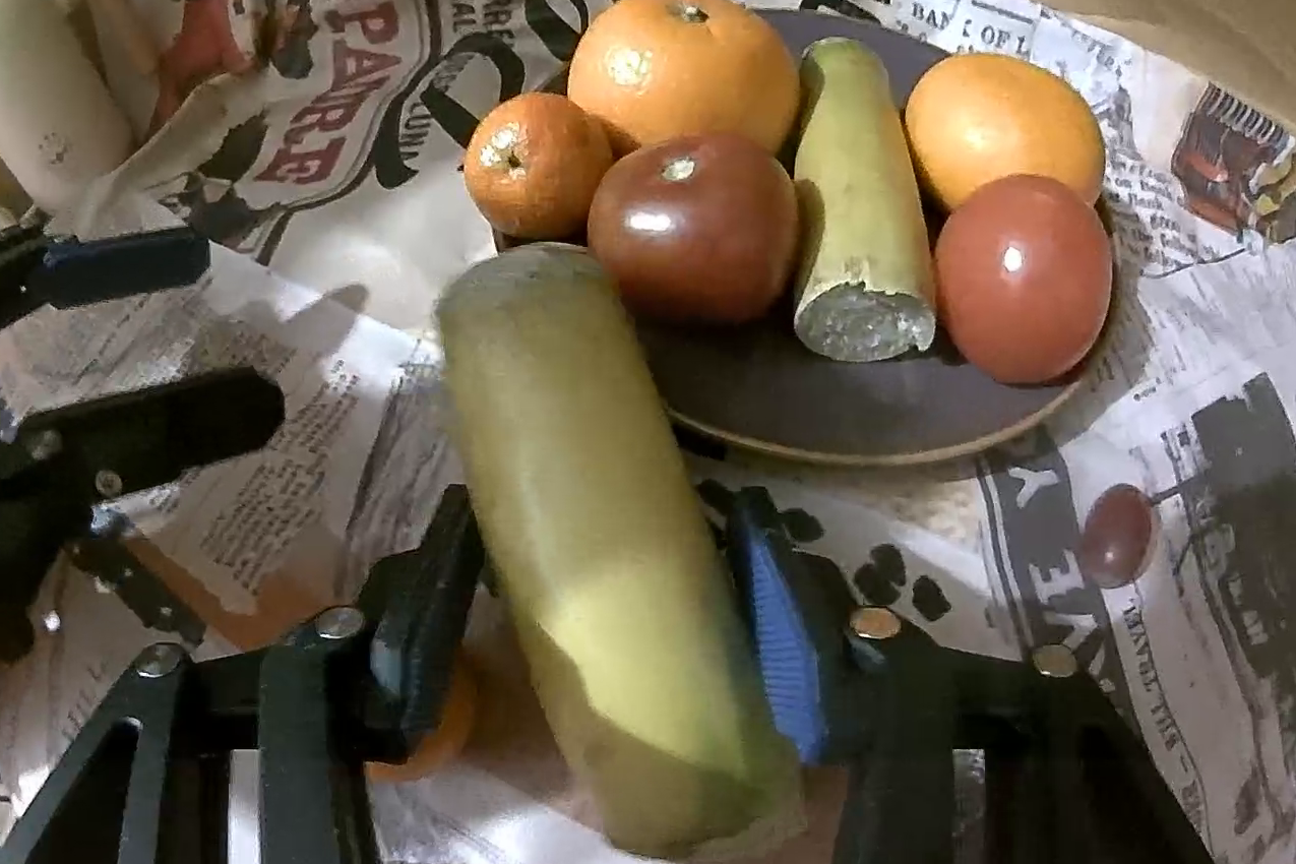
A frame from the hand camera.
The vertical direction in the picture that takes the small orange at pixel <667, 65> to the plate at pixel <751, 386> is down.
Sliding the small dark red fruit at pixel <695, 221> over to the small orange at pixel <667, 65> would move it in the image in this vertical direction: up.
